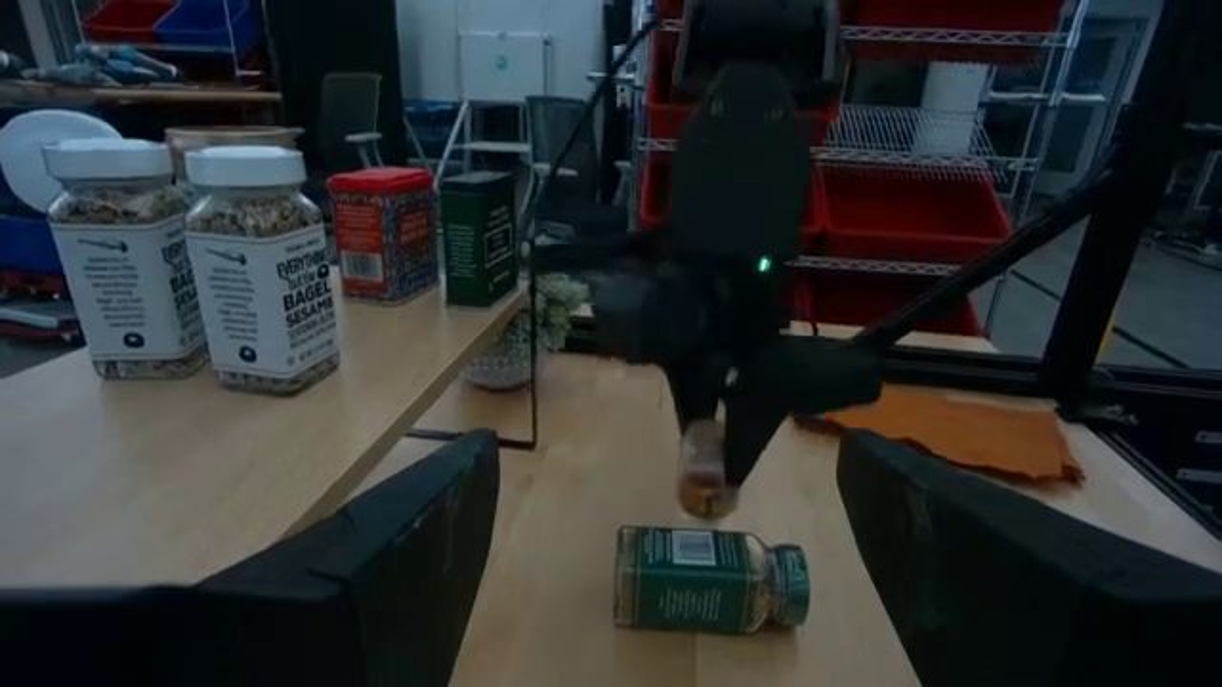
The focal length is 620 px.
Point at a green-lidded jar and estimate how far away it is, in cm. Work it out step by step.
Position in the image: (707, 581)
Edge pixels: (617, 576), (808, 586)
Apparent size = √((808 - 617)² + (586 - 576)²) = 191 px
True size ≈ 10.4 cm
Depth = focal length × true size / apparent size = 620 × 10.4 / 191 = 33.8 cm
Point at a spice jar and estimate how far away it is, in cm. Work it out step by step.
Position in the image: (256, 239)
Edge pixels: (240, 148), (284, 394)
Apparent size = √((284 - 240)² + (394 - 148)²) = 250 px
True size ≈ 10.8 cm
Depth = focal length × true size / apparent size = 620 × 10.8 / 250 = 26.8 cm
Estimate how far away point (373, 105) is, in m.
3.546
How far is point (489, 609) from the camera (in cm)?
36.0
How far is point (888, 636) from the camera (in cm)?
35.4
